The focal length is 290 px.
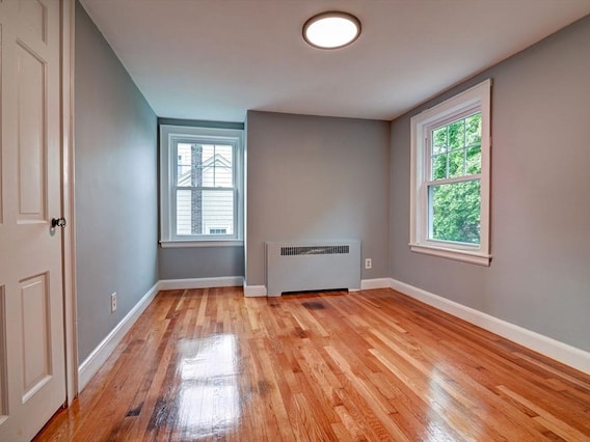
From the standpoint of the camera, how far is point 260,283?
11.4 ft

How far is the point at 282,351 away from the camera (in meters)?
2.05

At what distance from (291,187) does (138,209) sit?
168 cm

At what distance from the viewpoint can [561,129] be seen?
187 centimetres

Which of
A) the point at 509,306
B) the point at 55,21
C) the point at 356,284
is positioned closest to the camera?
the point at 55,21

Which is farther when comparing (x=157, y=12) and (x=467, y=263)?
(x=467, y=263)

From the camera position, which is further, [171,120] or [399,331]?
[171,120]

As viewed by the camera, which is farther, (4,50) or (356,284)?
(356,284)

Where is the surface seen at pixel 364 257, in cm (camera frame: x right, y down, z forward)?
(91, 48, 373)

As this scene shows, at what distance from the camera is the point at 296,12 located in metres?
1.73

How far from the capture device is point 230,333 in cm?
237

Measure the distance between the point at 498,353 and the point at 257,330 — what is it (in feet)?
5.91

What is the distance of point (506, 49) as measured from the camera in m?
2.08

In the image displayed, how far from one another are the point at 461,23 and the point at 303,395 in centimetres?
243

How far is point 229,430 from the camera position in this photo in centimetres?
129

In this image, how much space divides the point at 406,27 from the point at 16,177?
2.24 m

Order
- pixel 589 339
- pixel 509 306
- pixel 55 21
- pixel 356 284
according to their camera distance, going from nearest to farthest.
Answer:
pixel 55 21 → pixel 589 339 → pixel 509 306 → pixel 356 284

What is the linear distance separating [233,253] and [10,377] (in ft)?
9.28

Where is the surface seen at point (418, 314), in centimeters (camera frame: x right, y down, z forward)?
(120, 92, 276)

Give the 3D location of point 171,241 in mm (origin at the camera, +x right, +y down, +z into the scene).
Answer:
(-1600, 265, 3739)

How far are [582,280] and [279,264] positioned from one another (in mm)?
2595

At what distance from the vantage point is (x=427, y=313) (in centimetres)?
279

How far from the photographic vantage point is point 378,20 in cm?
178
